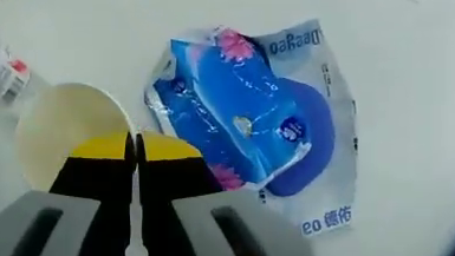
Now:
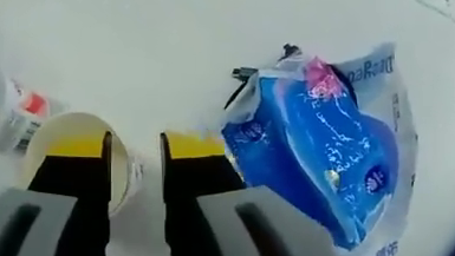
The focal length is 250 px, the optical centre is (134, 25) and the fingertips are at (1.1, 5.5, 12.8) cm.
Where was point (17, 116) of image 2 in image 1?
[5, 70]
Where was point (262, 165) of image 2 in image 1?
[186, 114]
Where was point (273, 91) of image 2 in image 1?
[186, 53]
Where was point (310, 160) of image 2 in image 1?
[219, 107]
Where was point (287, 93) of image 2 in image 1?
[200, 55]
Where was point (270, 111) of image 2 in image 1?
[183, 68]
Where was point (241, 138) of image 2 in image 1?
[170, 93]
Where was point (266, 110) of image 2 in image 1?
[181, 68]
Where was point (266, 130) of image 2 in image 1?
[188, 86]
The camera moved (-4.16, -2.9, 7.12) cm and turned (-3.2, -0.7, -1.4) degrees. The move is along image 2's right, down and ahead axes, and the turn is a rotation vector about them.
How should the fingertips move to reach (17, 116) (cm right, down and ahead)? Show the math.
Same point in image 1: (5, 70)
Lens distortion: large, but it has little effect on this depth
With the camera's turn undone = (5, 70) rotated by (3.2, 0.7, 1.4) degrees = (9, 52)
Shift in y = 52 - 116 = -64 px
Pixels from centre = 52 - 25 = 27 px
Depth = (focal length × move down - pixels from centre × move ahead) / shift = (250 × (-2.9) - 27 × 7.12) / (-64) = (-725 - 192.24) / (-64) = -917.24 / (-64) = 14.3 cm
Right of the camera ≈ -7.7 cm
Down from the camera ≈ 5.9 cm
Offset = (right, down, depth) - fingertips = (-7.7, 5.9, 14.3) - (1.1, 5.5, 12.8) = (-8.8, 0.4, 1.5) cm
Would the fingertips close on that exact spot? no
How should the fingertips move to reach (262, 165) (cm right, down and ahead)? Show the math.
Same point in image 1: (186, 114)
Lens distortion: too large to triangulate
Depth ≈ 13.4 cm
Right of the camera ≈ 8.7 cm
Down from the camera ≈ 9.6 cm
Offset = (right, down, depth) - fingertips = (8.7, 9.6, 13.4) - (1.1, 5.5, 12.8) = (7.6, 4.1, 0.6) cm
Would the fingertips close on that exact spot? no
